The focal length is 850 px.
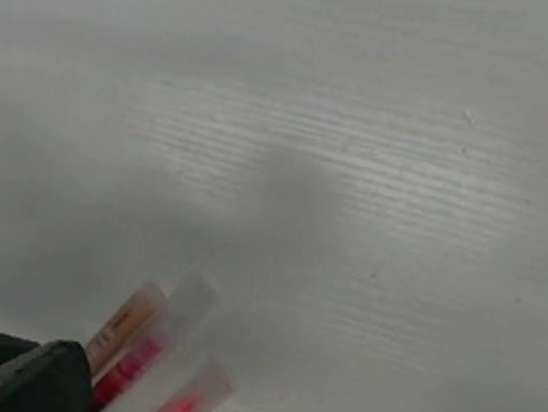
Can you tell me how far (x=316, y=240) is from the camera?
0.321m

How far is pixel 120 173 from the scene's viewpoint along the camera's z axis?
360 mm

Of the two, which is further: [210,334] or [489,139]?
[210,334]

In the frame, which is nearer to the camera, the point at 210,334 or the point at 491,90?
the point at 491,90

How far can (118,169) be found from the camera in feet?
1.183

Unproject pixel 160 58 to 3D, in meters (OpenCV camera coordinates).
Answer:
(-0.046, -0.060, 0.357)

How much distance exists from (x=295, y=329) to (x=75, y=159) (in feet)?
0.407

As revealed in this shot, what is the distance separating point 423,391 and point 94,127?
0.177 m

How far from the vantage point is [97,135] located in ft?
1.203

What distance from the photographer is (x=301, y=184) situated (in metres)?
0.325

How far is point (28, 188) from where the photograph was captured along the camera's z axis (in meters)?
0.379

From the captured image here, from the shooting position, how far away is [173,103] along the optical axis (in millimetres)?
352

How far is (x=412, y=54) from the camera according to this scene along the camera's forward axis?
12.28 inches

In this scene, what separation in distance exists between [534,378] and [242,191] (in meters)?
0.132

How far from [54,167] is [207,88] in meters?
0.079

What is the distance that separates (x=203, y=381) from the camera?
13.19 inches

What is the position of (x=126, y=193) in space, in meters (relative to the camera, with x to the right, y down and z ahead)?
(-0.060, -0.005, 0.358)

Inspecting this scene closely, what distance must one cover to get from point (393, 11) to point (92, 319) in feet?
0.575

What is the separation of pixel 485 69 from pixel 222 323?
0.139 m

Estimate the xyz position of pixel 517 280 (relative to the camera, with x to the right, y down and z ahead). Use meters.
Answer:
(0.085, 0.026, 0.288)
